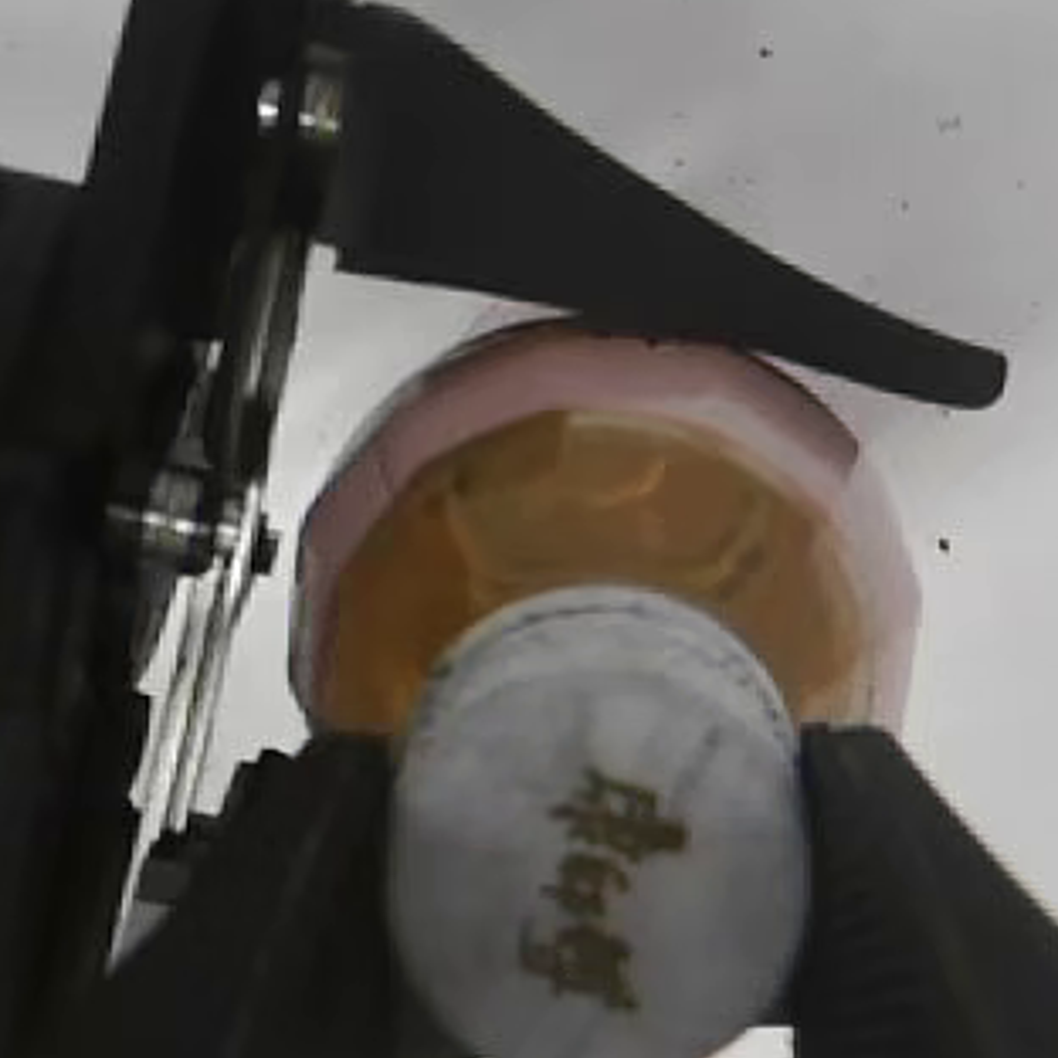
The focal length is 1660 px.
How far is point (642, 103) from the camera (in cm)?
30.5
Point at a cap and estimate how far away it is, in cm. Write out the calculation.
Position in the image: (601, 879)
Opposite edges: (391, 835), (805, 835)
Apparent size = 805 - 391 = 414 px
Real size: about 2.5 cm
Distance from the camera = focal length * real size / apparent size = 1660 * 2.5 / 414 = 10.0 cm
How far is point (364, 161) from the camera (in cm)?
13.6
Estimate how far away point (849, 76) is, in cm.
30.3
